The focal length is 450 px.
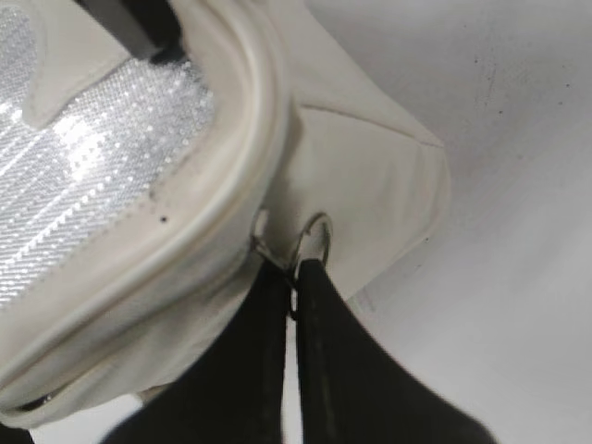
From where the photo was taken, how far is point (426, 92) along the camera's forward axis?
0.775 ft

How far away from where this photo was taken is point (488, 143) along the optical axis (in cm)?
22.0

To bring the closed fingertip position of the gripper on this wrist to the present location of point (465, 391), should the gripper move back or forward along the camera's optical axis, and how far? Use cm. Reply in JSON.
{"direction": "forward", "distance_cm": 8.2}

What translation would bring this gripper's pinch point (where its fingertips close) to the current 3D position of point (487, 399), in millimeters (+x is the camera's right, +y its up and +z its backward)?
(84, -59, -79)

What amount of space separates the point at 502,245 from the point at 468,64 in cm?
9.3

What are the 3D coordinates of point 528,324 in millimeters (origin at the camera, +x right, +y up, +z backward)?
(101, -52, -200)

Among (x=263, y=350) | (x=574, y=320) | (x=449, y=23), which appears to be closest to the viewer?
(x=263, y=350)

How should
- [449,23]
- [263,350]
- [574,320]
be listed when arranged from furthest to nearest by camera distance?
[449,23] > [574,320] > [263,350]

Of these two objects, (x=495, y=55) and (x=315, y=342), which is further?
(x=495, y=55)

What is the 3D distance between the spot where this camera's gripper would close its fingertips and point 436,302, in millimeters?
117

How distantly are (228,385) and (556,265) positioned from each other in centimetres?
18.0

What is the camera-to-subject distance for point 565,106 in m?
0.21

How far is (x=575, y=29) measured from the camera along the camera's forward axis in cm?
21.7

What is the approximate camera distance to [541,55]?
0.22 m

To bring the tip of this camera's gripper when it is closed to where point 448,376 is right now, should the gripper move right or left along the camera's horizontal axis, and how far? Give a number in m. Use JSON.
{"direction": "right", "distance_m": 0.069}

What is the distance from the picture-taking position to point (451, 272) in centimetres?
21.5

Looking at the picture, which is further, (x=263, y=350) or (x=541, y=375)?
(x=541, y=375)

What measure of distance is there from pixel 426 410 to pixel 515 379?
0.539 ft

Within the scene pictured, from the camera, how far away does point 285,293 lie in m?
0.10

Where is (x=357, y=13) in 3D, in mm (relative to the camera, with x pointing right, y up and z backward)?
(34, 110, -262)

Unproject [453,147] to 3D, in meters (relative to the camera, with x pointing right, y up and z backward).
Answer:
(0.077, 0.028, -0.225)

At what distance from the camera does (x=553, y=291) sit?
19.9cm

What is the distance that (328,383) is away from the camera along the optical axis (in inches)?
2.69

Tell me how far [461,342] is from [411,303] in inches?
1.07

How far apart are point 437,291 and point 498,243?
36mm

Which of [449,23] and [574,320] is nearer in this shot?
[574,320]

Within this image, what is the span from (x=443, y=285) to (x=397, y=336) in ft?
0.11
